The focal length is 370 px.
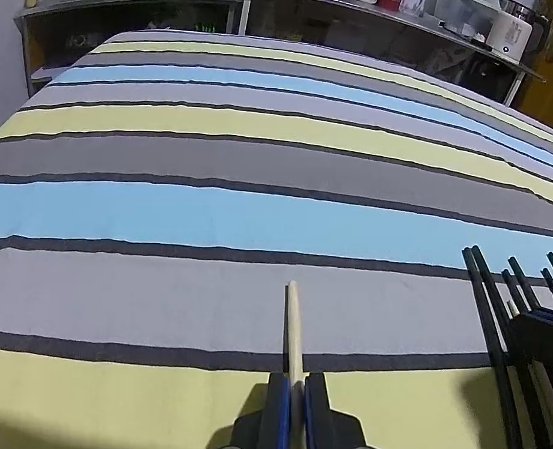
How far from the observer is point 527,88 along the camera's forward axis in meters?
1.19

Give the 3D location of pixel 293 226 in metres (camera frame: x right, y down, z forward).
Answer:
(0.008, 0.001, 0.184)

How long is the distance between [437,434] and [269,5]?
4.722 ft

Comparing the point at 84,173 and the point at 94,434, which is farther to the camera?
the point at 84,173

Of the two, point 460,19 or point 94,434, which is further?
point 460,19

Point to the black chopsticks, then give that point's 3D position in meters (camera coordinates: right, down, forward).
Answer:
(502, 326), at (0.114, 0.048, 0.157)

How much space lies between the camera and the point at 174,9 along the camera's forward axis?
3.314 ft

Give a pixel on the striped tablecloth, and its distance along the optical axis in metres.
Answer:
(195,206), 0.184 metres

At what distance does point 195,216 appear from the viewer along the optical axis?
0.586 ft

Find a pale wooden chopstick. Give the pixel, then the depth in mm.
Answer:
(293,326), 138 mm

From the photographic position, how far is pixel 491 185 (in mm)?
264

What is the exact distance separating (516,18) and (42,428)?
1.48 meters

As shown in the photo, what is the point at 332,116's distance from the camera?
29.3cm

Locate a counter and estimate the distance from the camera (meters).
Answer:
[363, 8], 0.998 meters

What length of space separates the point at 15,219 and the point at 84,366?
9.9cm

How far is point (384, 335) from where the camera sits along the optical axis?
143 millimetres

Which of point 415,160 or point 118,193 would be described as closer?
point 118,193

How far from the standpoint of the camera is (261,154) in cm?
23.0

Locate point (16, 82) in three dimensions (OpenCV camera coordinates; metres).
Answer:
(-0.878, -0.527, 0.961)

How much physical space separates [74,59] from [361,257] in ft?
4.38

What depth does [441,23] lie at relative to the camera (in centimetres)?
123.3
